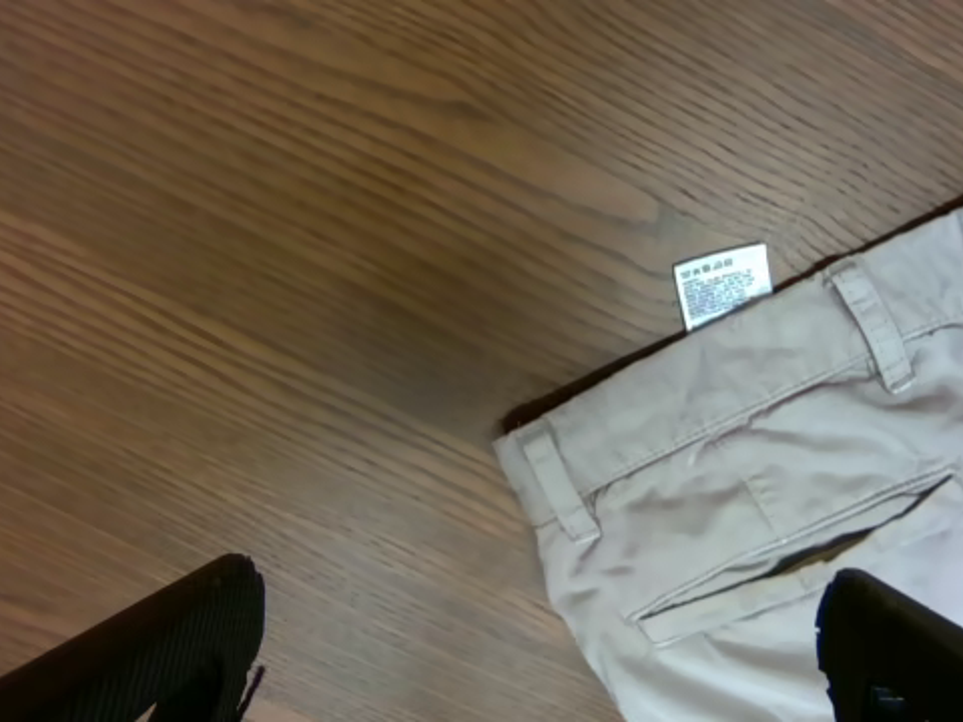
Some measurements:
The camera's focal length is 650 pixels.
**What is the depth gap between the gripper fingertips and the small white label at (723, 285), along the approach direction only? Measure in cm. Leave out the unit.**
17.5

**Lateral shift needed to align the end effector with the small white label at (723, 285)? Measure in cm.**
7.1 to the right

